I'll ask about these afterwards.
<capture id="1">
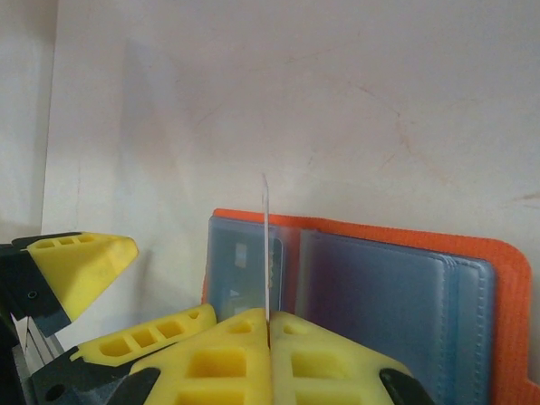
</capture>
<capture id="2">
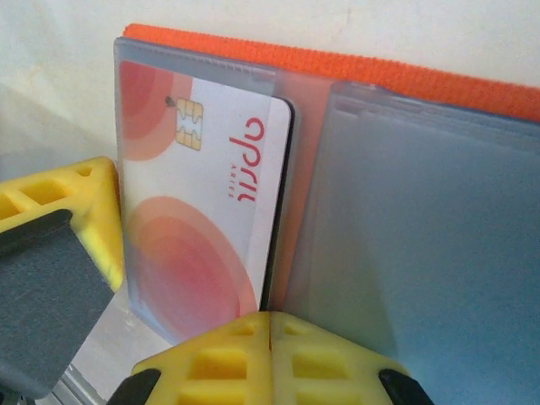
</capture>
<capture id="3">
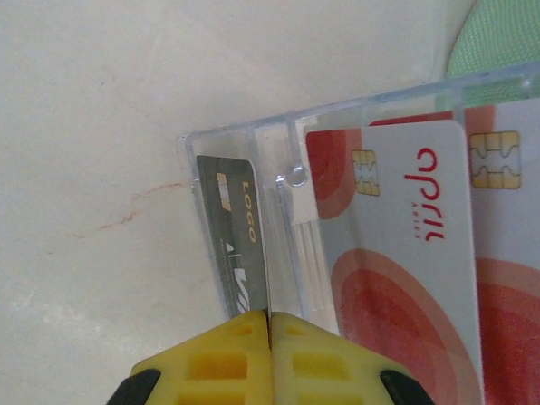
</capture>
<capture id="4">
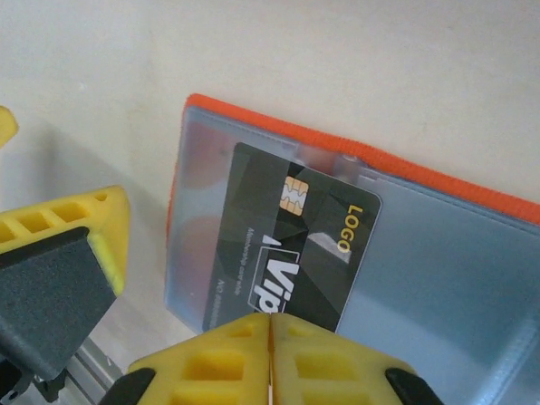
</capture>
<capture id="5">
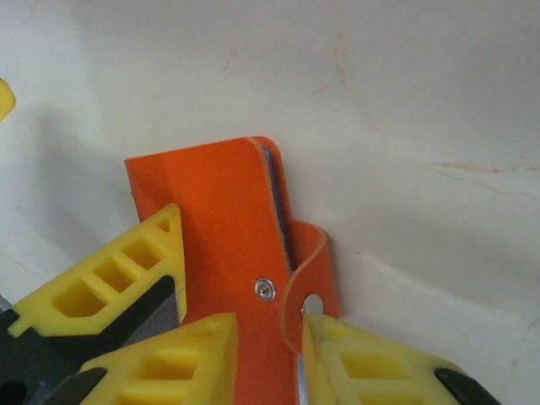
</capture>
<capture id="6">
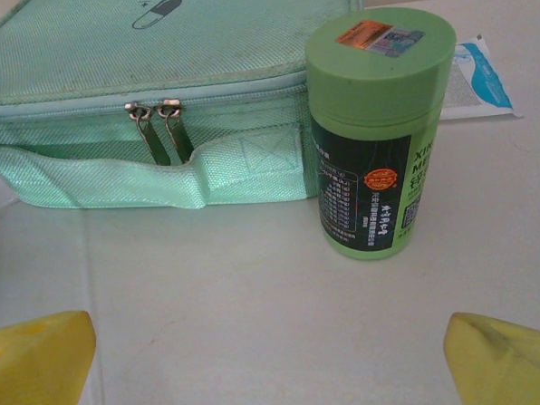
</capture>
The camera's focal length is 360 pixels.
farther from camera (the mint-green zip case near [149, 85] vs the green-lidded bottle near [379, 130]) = The mint-green zip case.
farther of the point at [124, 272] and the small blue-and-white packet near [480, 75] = The small blue-and-white packet near [480, 75].
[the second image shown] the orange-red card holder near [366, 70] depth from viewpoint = 6.6 cm.
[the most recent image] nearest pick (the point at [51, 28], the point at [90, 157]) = The point at [90, 157].
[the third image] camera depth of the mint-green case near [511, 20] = 11.1 cm.
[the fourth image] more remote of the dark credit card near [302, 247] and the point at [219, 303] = The point at [219, 303].
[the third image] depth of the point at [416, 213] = 7.5 cm.
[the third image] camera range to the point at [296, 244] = 13.7 cm.
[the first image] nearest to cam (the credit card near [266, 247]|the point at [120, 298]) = The credit card near [266, 247].
